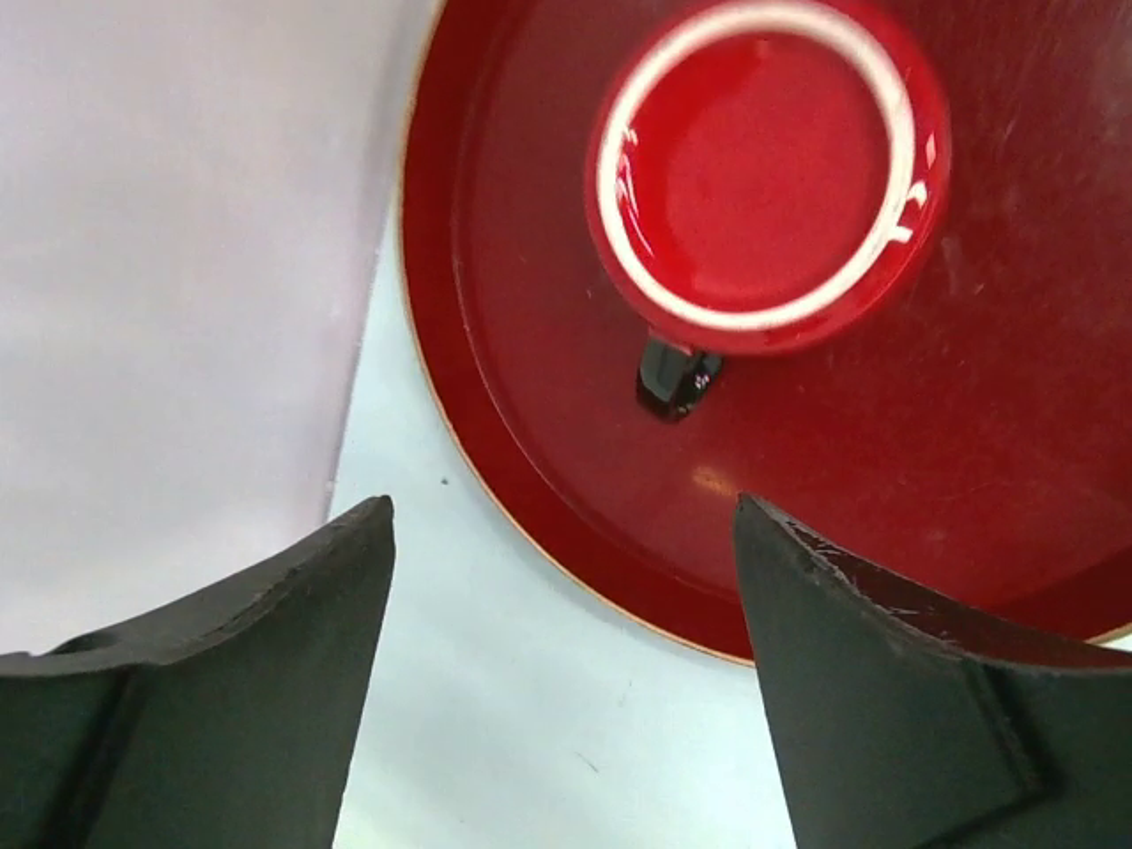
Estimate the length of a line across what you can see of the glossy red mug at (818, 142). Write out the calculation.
Physical size ≈ 7.8 cm
Opposite edges: (600, 255), (938, 82)
Size in pixels = √((938 - 600)² + (255 - 82)²) = 380 px
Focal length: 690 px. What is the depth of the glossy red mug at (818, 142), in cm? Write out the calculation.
Depth = focal length · physical size / size in pixels = 690 · 7.8 / 380 = 14.2 cm
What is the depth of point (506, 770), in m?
0.34
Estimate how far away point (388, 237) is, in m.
0.31
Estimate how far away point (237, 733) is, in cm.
8.0
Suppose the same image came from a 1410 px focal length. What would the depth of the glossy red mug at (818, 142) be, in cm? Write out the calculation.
Depth = focal length · physical size / size in pixels = 1410 · 7.8 / 380 = 28.9 cm
